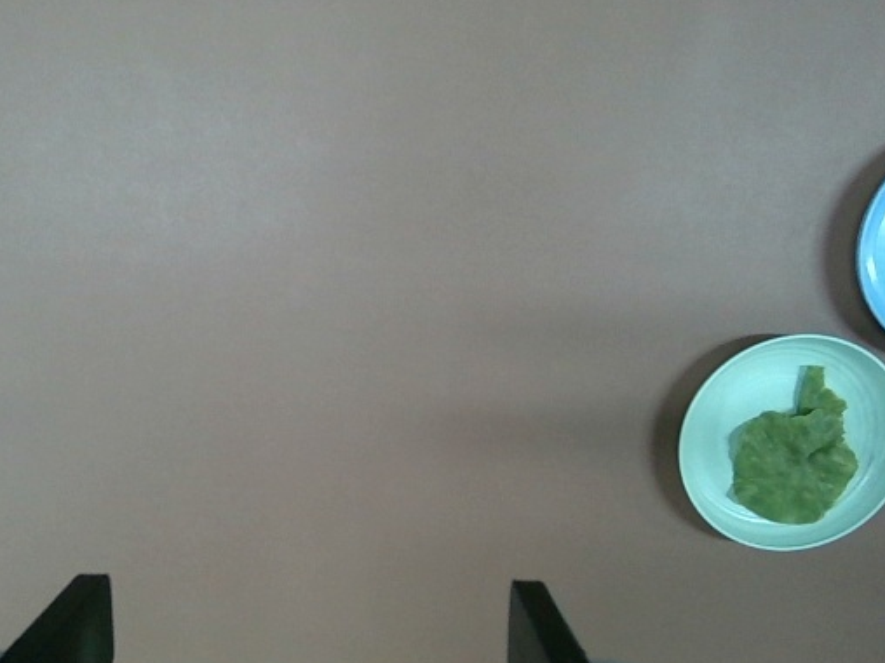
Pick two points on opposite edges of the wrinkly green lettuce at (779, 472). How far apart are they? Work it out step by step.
Real span ~ 11.3 cm
Edge pixels: (744, 505), (842, 416)
Span in the image = sqrt((842 - 744)**2 + (505 - 416)**2) = 132 px
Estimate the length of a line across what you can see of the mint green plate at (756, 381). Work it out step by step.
Real span ~ 19.6 cm
Edge pixels: (792, 336), (792, 549)
Span in the image = 549 - 336 = 213 px
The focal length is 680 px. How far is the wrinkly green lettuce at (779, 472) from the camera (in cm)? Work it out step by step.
Distance = focal length * real span / span in the image = 680 * 11.3 / 132 = 58.2 cm
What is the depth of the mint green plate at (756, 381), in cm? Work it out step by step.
Distance = focal length * real span / span in the image = 680 * 19.6 / 213 = 62.6 cm
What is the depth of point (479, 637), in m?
0.661
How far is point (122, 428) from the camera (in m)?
0.639
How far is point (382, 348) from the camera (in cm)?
61.6
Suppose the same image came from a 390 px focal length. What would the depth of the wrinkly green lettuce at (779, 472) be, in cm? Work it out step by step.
Distance = focal length * real span / span in the image = 390 * 11.3 / 132 = 33.4 cm
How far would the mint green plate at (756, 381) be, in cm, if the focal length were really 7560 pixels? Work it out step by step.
Distance = focal length * real span / span in the image = 7560 * 19.6 / 213 = 695.7 cm
